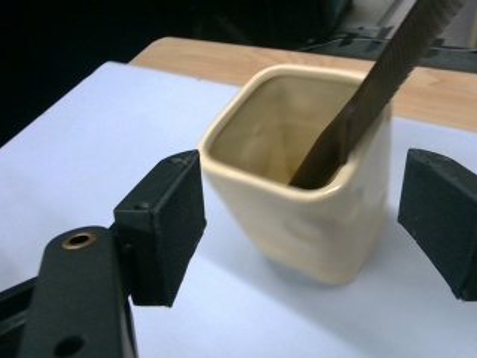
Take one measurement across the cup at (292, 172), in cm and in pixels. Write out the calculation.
Real size: about 12.4 cm
Edge pixels: (284, 265), (302, 66)
Size in pixels = sqrt((302 - 284)^2 + (265 - 66)^2) = 200 px
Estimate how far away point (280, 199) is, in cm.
13.6
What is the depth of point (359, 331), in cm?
19.6
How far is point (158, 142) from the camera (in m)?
0.35
